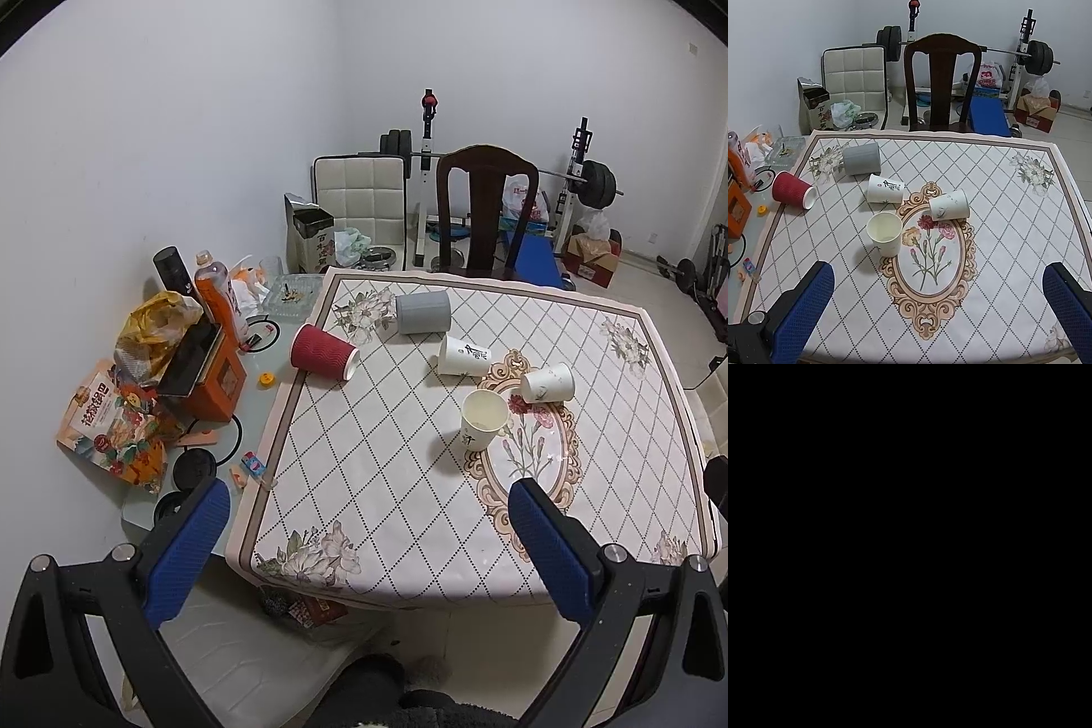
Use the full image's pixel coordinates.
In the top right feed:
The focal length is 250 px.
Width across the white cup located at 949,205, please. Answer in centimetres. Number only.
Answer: 6.6
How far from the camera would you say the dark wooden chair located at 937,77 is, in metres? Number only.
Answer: 1.318
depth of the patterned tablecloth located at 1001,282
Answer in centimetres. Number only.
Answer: 52.9
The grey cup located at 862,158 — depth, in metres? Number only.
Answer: 0.672
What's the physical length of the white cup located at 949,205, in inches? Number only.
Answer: 3.7
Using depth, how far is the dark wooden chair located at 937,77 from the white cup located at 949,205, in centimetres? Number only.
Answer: 98.7
